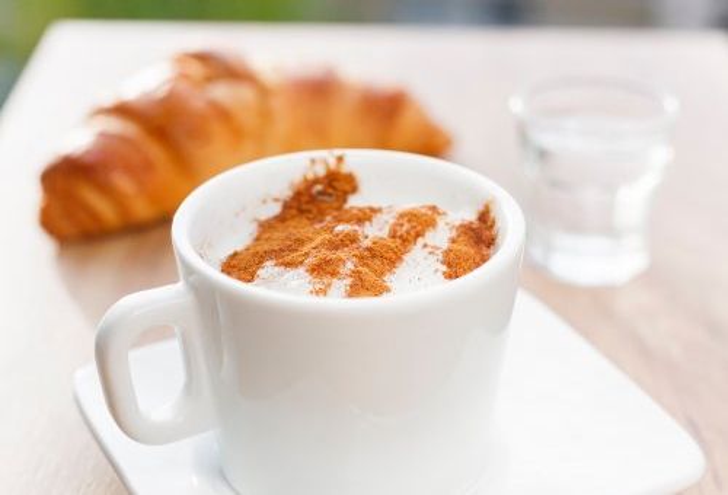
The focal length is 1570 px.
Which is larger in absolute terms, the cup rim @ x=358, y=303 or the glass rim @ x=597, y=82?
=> Judging true size, the larger of the cup rim @ x=358, y=303 and the glass rim @ x=597, y=82 is the cup rim.
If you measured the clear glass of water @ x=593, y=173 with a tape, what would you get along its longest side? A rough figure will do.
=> Taking its longest dimension, the clear glass of water @ x=593, y=173 measures about 71 millimeters.
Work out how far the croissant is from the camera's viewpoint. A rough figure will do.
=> The estimated depth of the croissant from the camera is 548 millimeters.
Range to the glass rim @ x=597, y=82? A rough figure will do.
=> Measured from the camera, the glass rim @ x=597, y=82 is 568 millimeters away.
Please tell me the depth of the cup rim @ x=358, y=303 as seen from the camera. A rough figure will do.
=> The distance from the camera to the cup rim @ x=358, y=303 is 354 millimeters.
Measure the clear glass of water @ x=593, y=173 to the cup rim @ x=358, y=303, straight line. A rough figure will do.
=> The cup rim @ x=358, y=303 lies at a distance from the clear glass of water @ x=593, y=173 of about 209 millimeters.
